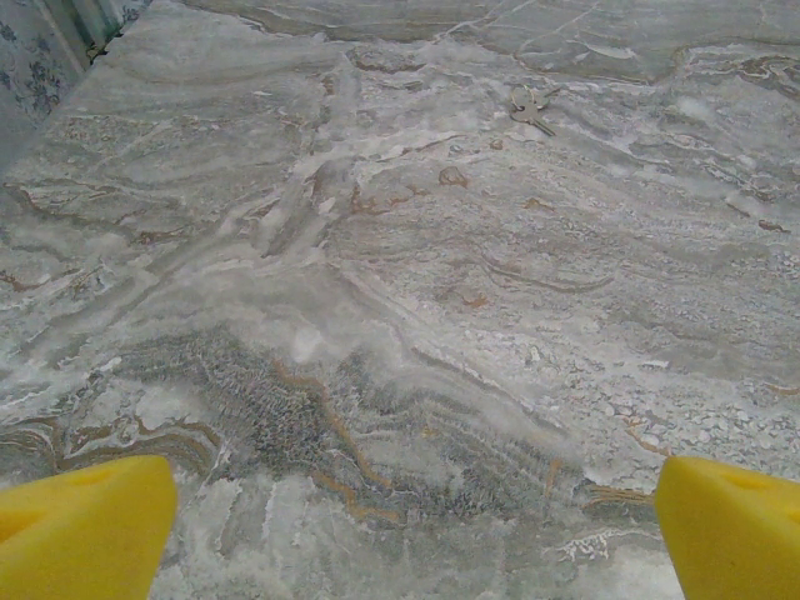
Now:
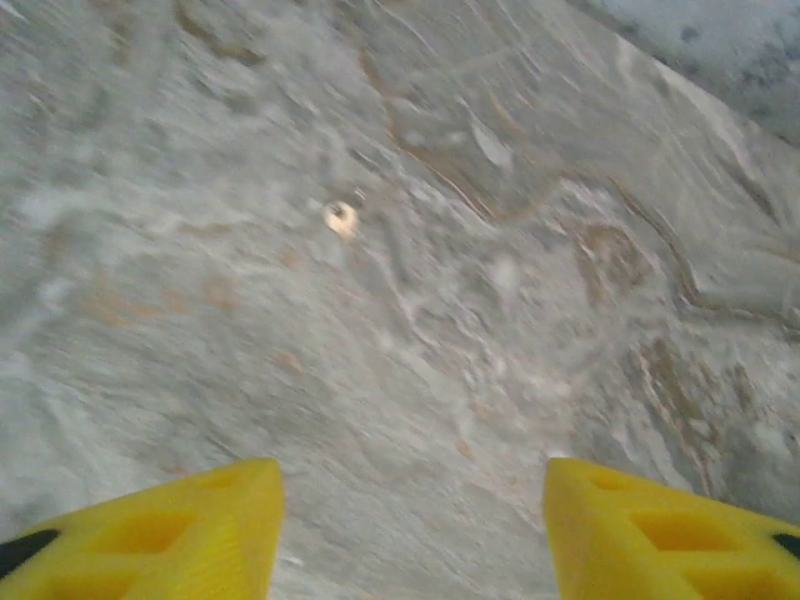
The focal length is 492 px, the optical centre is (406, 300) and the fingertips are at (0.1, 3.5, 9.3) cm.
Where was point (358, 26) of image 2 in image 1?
[472, 36]
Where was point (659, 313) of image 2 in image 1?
out of view
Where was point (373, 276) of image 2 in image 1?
[573, 137]
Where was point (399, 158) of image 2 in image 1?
[546, 77]
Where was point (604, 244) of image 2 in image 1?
[768, 67]
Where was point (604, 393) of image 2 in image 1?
out of view
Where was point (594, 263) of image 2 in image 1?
[772, 79]
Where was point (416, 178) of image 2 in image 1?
[568, 81]
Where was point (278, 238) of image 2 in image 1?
[482, 137]
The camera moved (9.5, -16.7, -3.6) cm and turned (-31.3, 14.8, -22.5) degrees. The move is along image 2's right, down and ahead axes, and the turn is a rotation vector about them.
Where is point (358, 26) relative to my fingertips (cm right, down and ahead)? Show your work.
Match in image 1: (472, 36)
Lens distortion: small
With the camera's turn undone = (472, 36) rotated by (31.3, -14.8, 22.5) degrees = (575, -428)
Disparity in y = -428 − 26 = -454 px
Pixels from centre = -428 − 300 = -728 px
Depth = (focal length × move down − pixels from centre × move ahead) / disparity = (492 × (-16.7) − (-728) × (-3.6)) / (-454) = (-8216.4 − 2620.8) / (-454) = -10837.2 / (-454) = 23.9 cm
Right of the camera = (x − centre x) × depth / focal length = (358 − 406) × 23.9 / 492 = -2.3 cm
Down from the camera = (y − centre y) × depth / focal length = (26 − 300) × 23.9 / 492 = -13.3 cm
Offset = (right, down, depth) − fingertips = (-2.3, -13.3, 23.9) − (0.1, 3.5, 9.3) = (-2.4, -16.8, 14.6) cm
Would closing now pinch that exact spot? no
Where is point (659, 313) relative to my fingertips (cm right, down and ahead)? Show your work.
Match in image 1: out of view, so can't triangulate
Depth by eye ≈ 28.8 cm
Right of the camera ≈ 15.0 cm
Down from the camera ≈ 0.7 cm
Offset = (right, down, depth) − fingertips = (15.0, 0.7, 28.8) − (0.1, 3.5, 9.3) = (14.9, -2.8, 19.5) cm
Would closing now pinch that exact spot? no
